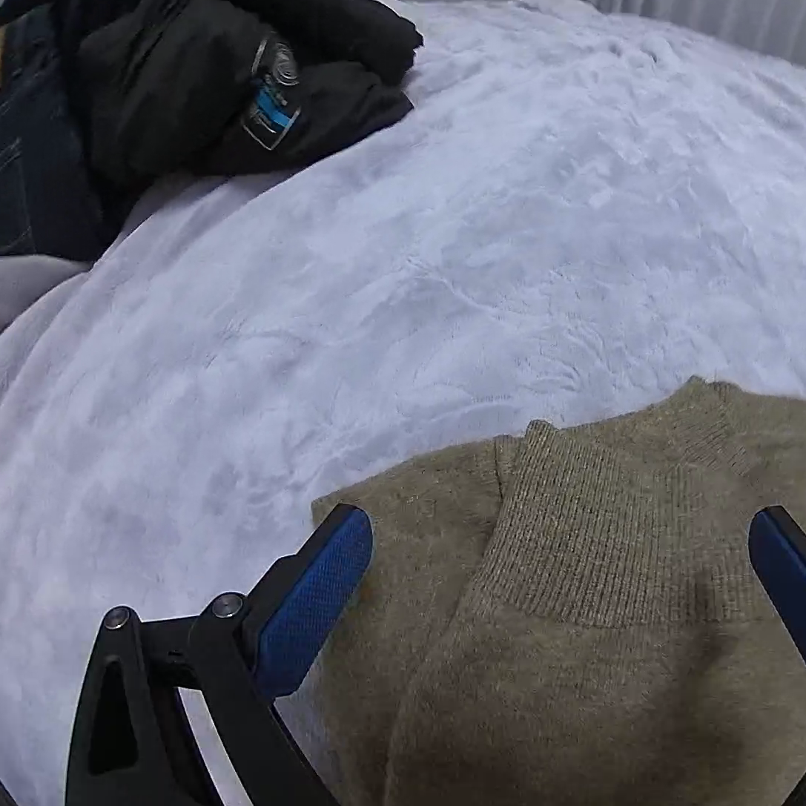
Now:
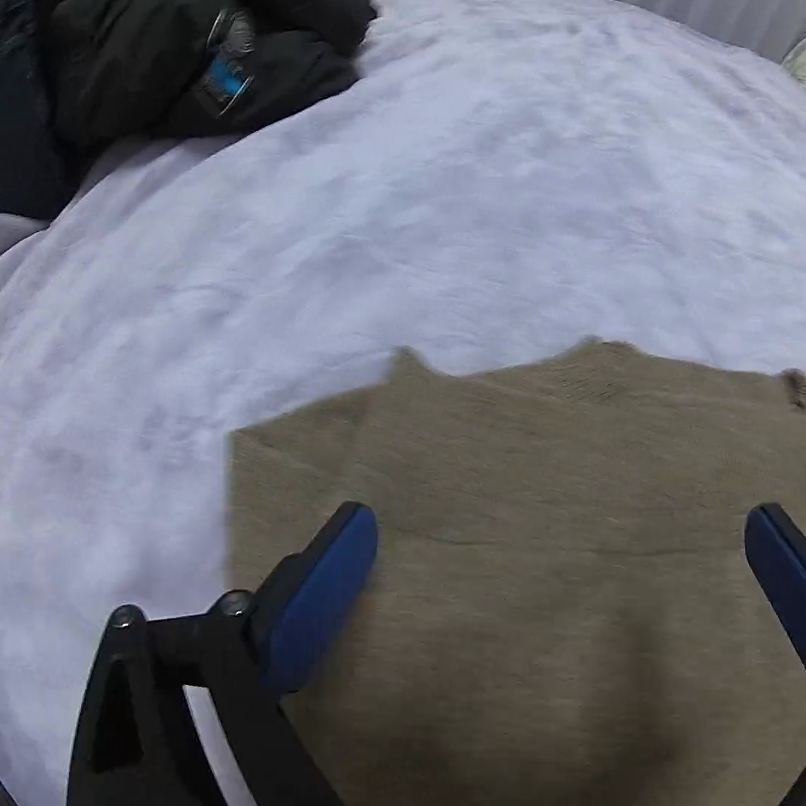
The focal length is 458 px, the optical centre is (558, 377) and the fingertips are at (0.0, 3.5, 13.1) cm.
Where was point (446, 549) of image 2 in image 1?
[546, 605]
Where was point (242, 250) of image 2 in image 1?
[308, 293]
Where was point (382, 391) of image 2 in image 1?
[488, 449]
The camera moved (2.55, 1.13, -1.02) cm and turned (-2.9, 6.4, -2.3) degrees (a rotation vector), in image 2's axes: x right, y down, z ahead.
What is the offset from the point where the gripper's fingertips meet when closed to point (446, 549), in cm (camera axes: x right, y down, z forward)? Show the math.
In image 1: (546, 605)
Lens distortion: too large to triangulate
Depth ≈ 15.8 cm
Right of the camera ≈ -4.2 cm
Down from the camera ≈ 6.4 cm
Offset = (right, down, depth) - fingertips = (-4.2, 6.4, 15.8) - (0.0, 3.5, 13.1) = (-4.2, 2.9, 2.7) cm
If I closed now, would that point be between the fingertips? no
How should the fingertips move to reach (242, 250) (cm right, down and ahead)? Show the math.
In image 1: (308, 293)
Lens distortion: too large to triangulate
Depth ≈ 22.0 cm
Right of the camera ≈ -19.0 cm
Down from the camera ≈ -7.6 cm
Offset = (right, down, depth) - fingertips = (-19.0, -7.6, 22.0) - (0.0, 3.5, 13.1) = (-19.0, -11.1, 8.9) cm
If I closed now, would that point be between the fingertips? no
